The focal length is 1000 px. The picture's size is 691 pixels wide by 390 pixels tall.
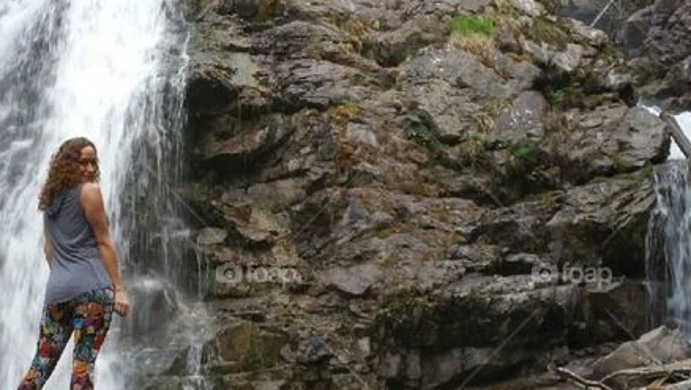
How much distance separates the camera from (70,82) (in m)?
13.3

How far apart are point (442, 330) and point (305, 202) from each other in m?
2.11

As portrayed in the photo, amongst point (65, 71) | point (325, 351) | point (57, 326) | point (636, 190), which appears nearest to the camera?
point (57, 326)

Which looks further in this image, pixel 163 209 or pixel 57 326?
pixel 163 209

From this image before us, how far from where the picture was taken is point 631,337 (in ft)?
36.4

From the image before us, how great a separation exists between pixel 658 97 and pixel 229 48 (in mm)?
7979

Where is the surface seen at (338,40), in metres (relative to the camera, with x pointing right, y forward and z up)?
(-0.11, 12.98, 1.98)

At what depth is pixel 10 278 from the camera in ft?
34.5

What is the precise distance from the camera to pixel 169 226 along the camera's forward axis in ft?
36.6

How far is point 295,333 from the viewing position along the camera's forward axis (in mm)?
9838

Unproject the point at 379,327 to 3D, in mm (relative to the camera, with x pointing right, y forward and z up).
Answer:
(329, 10050, -1328)

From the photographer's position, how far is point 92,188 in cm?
528

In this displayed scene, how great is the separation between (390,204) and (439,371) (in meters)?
1.93

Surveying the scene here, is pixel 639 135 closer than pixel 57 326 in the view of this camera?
No

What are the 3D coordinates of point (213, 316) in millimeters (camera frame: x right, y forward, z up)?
(-1342, 10055, -1239)

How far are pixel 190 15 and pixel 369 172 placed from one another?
4.35 meters

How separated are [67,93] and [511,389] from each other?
274 inches

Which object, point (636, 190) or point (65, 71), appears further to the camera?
point (65, 71)

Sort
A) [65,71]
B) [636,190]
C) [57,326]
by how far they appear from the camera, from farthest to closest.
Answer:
[65,71] → [636,190] → [57,326]

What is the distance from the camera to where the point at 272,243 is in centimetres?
1078

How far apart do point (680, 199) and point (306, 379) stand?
5417 mm

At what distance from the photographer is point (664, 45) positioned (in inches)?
729

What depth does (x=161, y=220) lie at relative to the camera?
36.7 ft
